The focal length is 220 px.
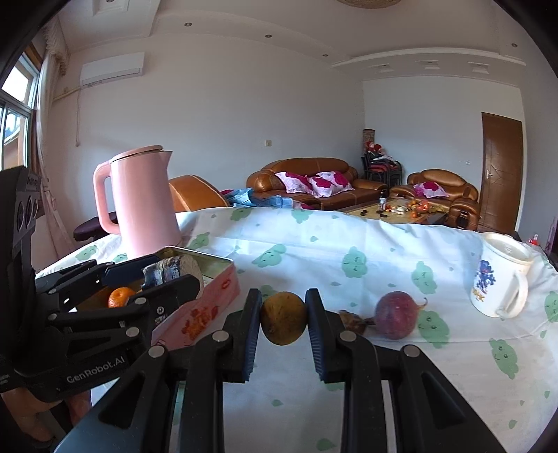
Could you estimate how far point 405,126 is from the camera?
10.676ft

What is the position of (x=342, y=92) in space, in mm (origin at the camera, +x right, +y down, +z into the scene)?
(1190, -2898, 3352)

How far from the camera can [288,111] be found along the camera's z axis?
2.85 m

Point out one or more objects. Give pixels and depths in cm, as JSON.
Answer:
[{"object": "round yellow-brown fruit", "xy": [283, 322], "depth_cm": 10.3}, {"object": "small shrivelled brown fruit", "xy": [354, 320], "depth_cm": 19.8}, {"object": "tray", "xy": [216, 278], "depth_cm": 23.9}, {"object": "tablecloth", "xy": [349, 251], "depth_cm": 35.6}, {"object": "purple passion fruit", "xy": [396, 315], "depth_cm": 17.5}]

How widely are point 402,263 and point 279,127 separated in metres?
3.06

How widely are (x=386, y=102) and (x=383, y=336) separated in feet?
15.68

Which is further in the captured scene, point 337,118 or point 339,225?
point 337,118

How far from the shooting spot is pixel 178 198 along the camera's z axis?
4.273 ft

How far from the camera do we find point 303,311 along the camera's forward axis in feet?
0.35

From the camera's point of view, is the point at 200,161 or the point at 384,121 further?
the point at 384,121

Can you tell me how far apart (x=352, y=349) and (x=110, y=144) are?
105.62 inches

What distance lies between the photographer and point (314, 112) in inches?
122.95

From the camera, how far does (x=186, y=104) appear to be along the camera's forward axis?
200.4cm

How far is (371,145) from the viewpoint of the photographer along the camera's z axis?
147.44 inches

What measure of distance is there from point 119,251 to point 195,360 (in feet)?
1.70

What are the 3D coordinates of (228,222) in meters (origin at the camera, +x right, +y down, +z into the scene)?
(-0.114, -0.037, 0.451)

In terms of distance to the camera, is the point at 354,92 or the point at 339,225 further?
the point at 354,92

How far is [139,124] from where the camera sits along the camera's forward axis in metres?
1.75
